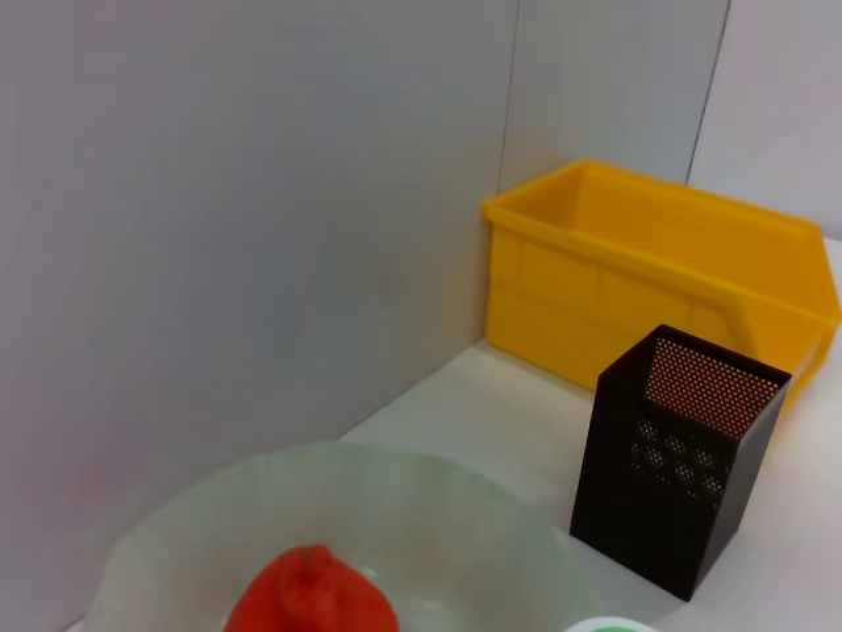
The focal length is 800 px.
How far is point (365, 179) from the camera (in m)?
0.45
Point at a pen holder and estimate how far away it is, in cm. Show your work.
Position in the image: (641, 493)
Edges: (627, 566), (709, 342)
Span in pixels = sqrt((709 - 627)^2 + (566 - 342)^2) = 239 px
True span ≈ 12.8 cm
Depth = focal length * true span / span in pixels = 800 * 12.8 / 239 = 42.8 cm
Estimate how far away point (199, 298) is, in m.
0.38
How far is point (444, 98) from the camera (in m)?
0.48
